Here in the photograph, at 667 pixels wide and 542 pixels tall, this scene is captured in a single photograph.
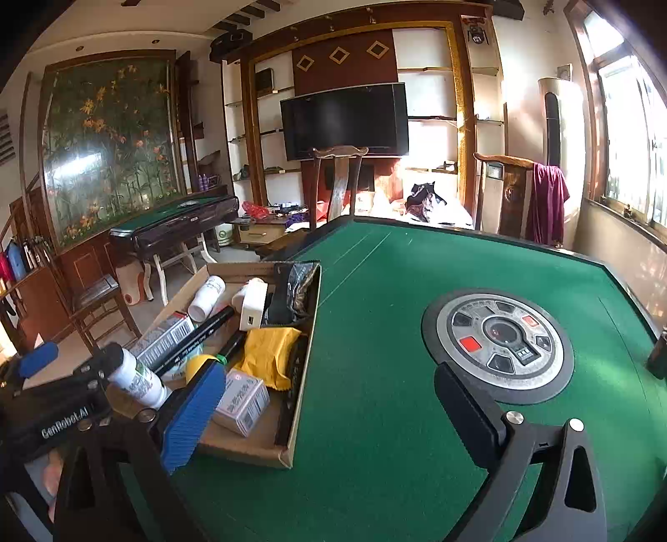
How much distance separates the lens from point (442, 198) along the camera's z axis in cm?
166.0

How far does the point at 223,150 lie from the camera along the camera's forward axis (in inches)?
108.22

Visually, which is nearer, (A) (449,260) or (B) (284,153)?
(A) (449,260)

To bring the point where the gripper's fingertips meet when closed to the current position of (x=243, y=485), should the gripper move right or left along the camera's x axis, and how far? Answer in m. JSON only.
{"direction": "left", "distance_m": 0.070}

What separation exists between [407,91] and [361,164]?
2.802ft

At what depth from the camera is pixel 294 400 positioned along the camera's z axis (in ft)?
0.67

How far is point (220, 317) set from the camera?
0.29m

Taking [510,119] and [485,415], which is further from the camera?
[510,119]

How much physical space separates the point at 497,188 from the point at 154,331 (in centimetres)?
223.8

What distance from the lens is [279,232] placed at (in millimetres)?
2441

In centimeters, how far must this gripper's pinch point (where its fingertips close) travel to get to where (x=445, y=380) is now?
6.0

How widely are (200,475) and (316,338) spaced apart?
0.675 ft

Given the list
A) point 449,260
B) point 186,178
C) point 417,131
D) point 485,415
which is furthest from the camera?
point 186,178

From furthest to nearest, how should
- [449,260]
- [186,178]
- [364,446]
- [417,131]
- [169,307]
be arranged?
[186,178] > [417,131] > [449,260] > [169,307] > [364,446]

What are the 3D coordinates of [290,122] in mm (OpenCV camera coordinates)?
(-388, -1645, 2139)

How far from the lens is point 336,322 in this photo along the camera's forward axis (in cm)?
33.4

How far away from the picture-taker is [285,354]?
246 mm

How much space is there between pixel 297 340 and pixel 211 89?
3.62 meters

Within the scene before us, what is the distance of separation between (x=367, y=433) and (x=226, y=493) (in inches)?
5.14

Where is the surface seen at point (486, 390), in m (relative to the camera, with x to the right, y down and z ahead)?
(0.159, 0.103, 0.209)

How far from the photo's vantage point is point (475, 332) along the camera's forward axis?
28.6cm

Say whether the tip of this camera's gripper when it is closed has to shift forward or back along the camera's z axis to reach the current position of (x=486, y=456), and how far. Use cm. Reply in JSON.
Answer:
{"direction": "back", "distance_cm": 7.5}

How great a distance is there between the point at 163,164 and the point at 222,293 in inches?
123.58

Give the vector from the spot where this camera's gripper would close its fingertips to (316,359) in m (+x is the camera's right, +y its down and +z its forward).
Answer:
(-0.015, 0.043, 0.149)

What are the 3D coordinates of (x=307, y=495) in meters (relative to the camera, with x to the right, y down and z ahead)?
(-0.017, 0.155, 0.146)

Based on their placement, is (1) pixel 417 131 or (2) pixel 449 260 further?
(1) pixel 417 131

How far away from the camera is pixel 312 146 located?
2191 mm
